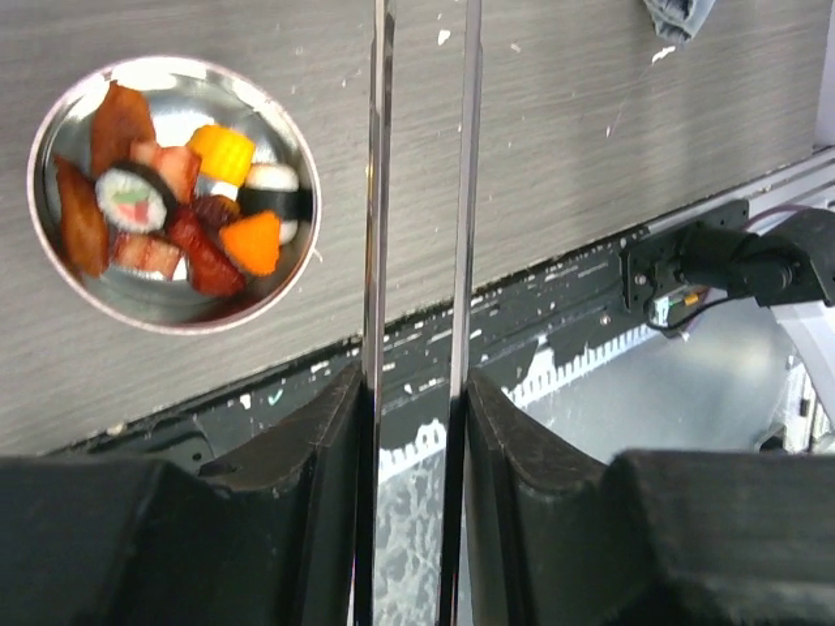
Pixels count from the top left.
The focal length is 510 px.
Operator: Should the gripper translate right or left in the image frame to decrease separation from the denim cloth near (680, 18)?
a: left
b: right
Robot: b: right
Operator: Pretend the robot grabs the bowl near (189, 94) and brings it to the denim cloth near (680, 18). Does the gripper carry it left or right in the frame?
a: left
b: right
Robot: b: right
